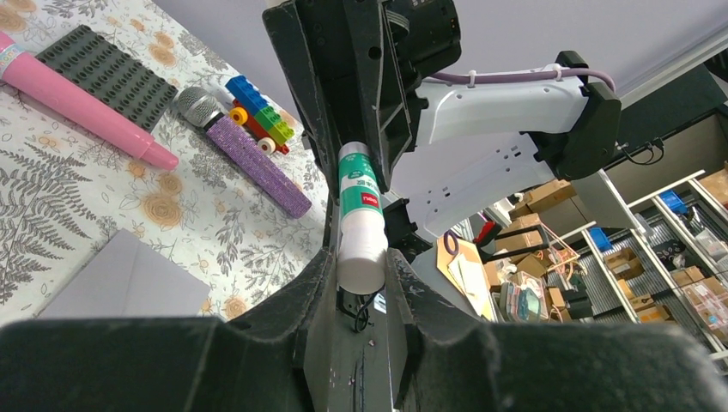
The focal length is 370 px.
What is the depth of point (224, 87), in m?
0.63
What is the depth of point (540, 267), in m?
3.55
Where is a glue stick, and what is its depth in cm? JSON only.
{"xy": [362, 246], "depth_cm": 13.7}
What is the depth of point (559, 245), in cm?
419.8
